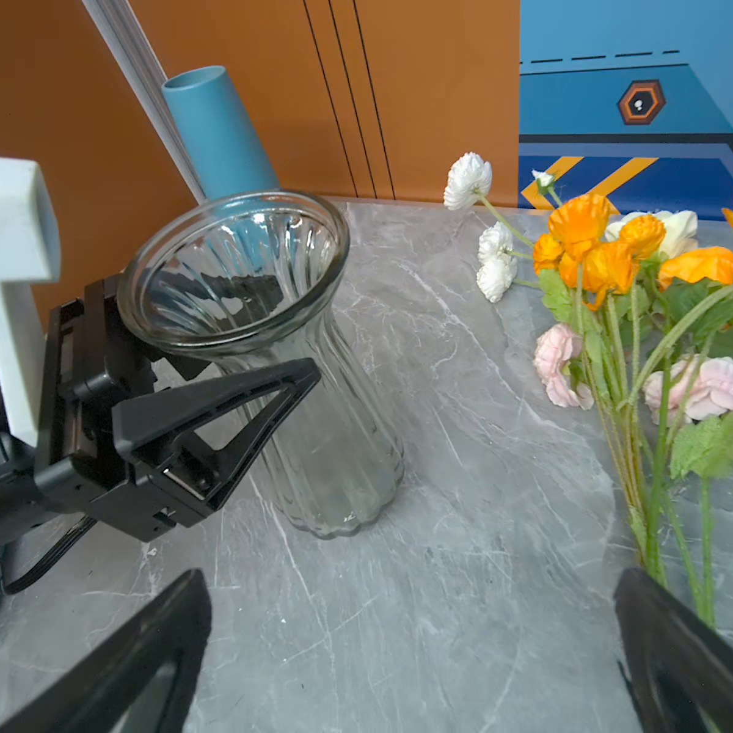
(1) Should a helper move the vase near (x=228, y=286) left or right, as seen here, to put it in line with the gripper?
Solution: right
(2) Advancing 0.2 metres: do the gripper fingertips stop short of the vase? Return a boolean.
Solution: False
